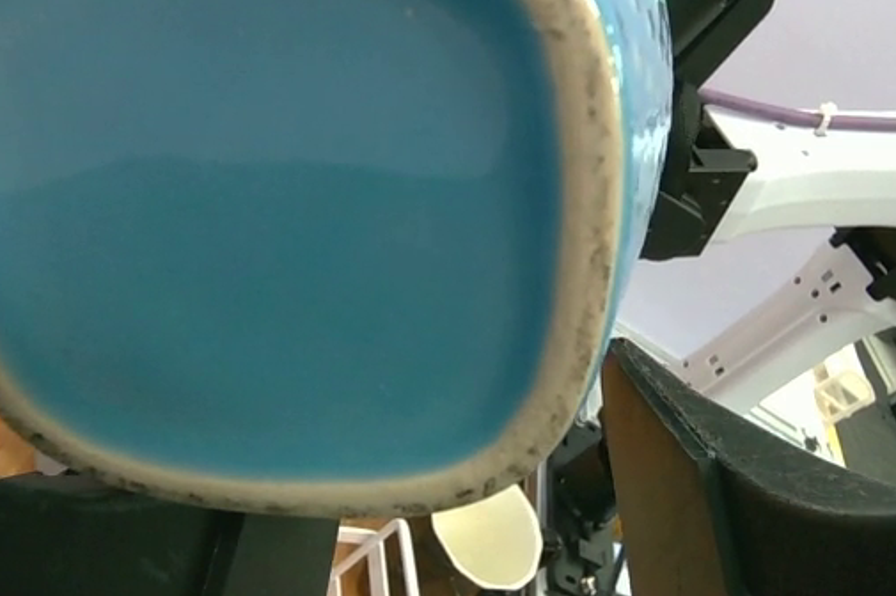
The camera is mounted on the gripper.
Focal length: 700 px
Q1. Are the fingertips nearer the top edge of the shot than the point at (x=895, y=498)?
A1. yep

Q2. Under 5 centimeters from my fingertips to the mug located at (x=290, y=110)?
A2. nope

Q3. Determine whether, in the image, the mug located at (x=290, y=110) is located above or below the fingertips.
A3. above

